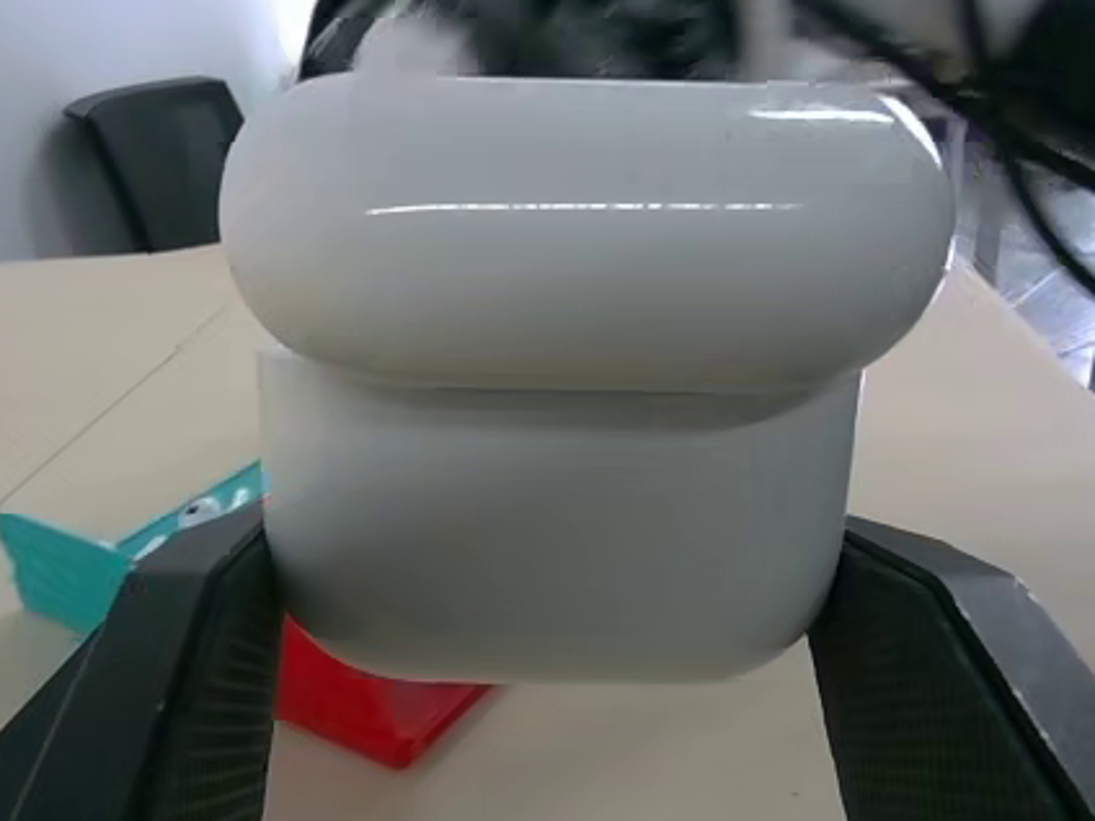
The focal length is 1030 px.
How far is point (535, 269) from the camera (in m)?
0.071
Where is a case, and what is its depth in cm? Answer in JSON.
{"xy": [579, 367], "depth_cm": 7.4}
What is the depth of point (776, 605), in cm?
8.3
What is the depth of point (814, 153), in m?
0.072
